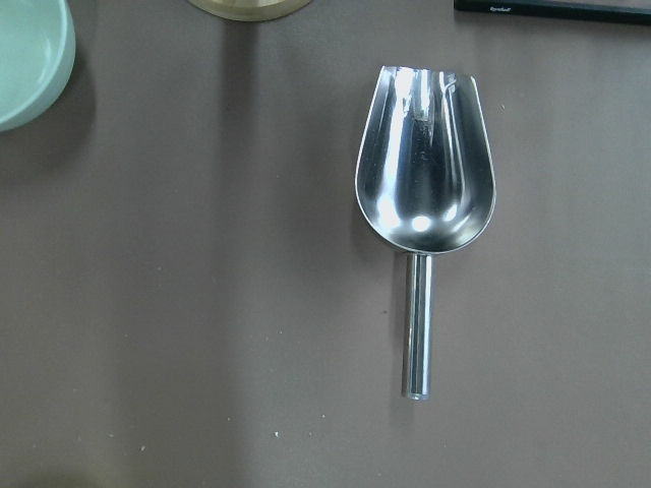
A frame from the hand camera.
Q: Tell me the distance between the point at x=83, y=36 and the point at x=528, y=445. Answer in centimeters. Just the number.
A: 45.2
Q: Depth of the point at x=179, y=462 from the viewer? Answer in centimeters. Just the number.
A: 34.3
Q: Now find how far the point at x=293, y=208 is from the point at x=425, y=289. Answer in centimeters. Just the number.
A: 11.4
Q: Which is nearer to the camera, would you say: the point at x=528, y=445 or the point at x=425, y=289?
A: point at x=425, y=289
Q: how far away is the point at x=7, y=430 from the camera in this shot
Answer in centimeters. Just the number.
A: 33.6
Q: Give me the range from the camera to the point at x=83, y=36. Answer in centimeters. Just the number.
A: 34.4
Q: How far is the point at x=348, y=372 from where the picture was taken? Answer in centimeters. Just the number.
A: 35.1
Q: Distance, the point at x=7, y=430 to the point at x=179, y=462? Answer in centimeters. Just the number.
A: 12.5
